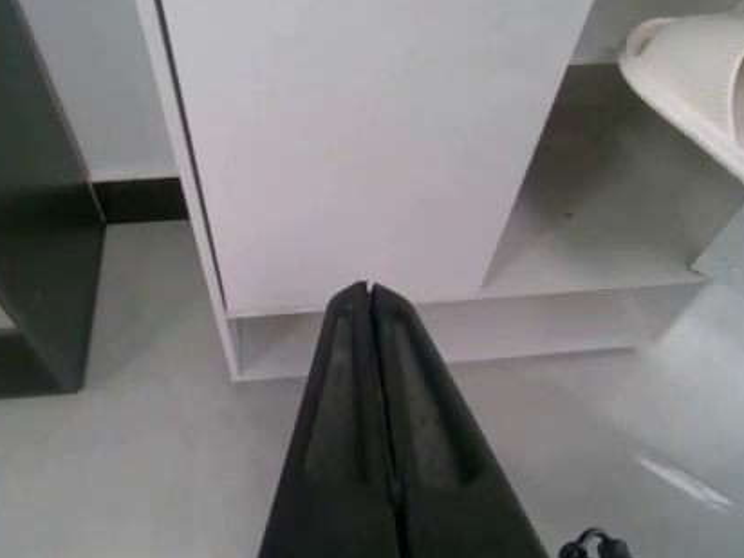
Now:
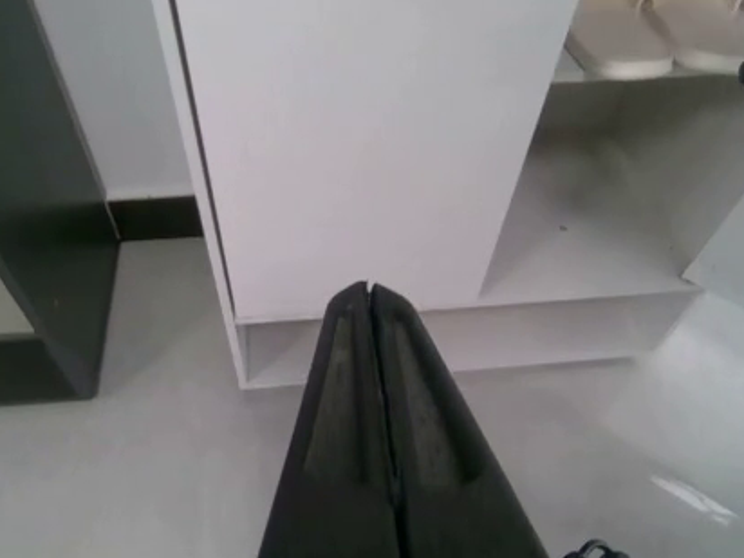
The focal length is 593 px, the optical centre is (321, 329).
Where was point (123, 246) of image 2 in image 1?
[109, 230]
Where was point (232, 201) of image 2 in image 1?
[222, 195]
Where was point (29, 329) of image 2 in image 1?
[10, 324]
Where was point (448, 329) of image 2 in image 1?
[449, 321]
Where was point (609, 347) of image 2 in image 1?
[611, 337]
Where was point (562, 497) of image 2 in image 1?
[561, 491]
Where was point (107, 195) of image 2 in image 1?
[90, 177]
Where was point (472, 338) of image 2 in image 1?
[473, 330]
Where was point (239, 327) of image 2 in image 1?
[230, 321]
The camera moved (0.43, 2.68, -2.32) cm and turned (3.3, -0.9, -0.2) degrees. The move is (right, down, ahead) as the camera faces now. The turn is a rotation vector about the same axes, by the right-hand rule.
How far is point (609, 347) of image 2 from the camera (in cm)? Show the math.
Same point in image 1: (611, 337)
Lens distortion: small
With the camera's turn undone = (611, 337) rotated by (-3.3, 0.9, 0.2) degrees = (623, 372)
Parallax in y = 372 - 347 = 25 px
Pixels from centre = 372 - 329 = 43 px
Depth = (focal length * move down - pixels from centre * move ahead) / parallax = (593 * 2.68 - 43 * (-2.32)) / 25 = (1589.24 - (-99.76)) / 25 = 1689 / 25 = 67.6 cm
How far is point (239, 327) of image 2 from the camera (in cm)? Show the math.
Same point in image 1: (230, 321)
Lens distortion: small
With the camera's turn undone = (230, 321) rotated by (-3.3, 0.9, 0.2) degrees = (239, 355)
Parallax in y = 355 - 327 = 28 px
Pixels from centre = 355 - 329 = 26 px
Depth = (focal length * move down - pixels from centre * move ahead) / parallax = (593 * 2.68 - 26 * (-2.32)) / 28 = (1589.24 - (-60.32)) / 28 = 1649.56 / 28 = 58.9 cm
